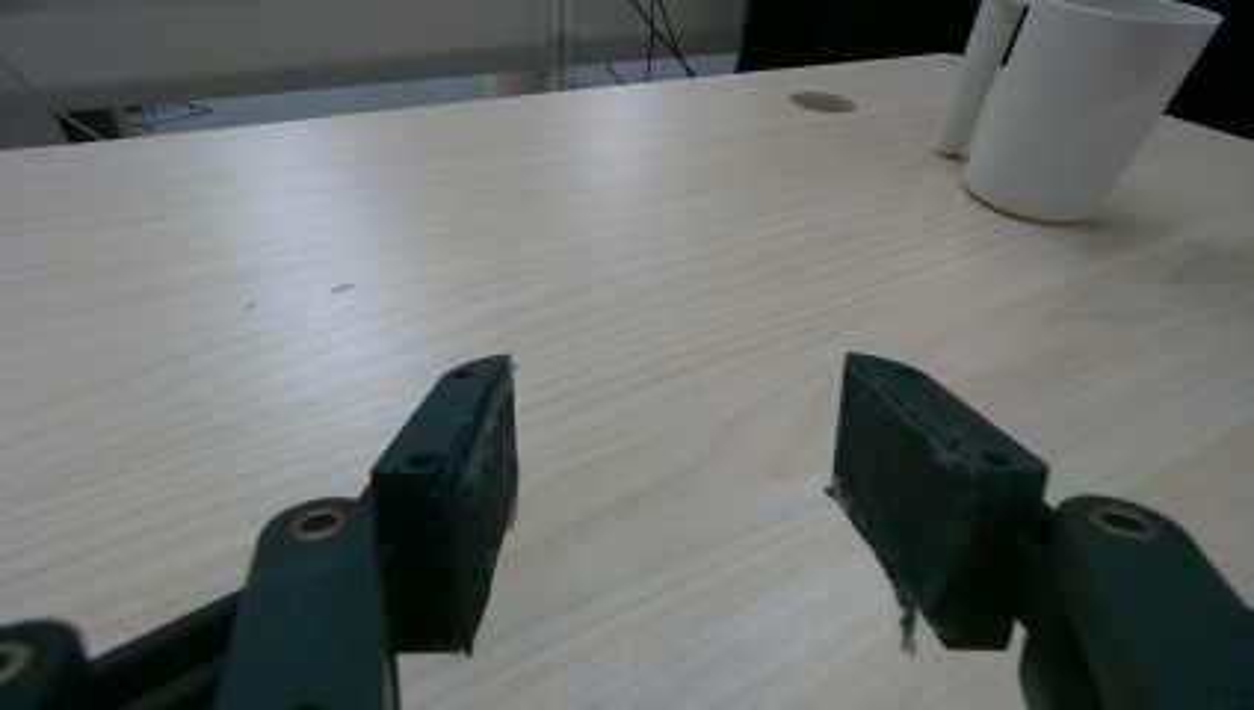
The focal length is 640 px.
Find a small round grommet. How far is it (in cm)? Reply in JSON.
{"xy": [823, 102], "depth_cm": 48.4}
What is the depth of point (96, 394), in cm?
20.2
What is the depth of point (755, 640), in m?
0.15
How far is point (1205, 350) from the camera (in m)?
0.26
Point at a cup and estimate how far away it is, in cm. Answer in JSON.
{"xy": [1086, 105], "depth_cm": 29.4}
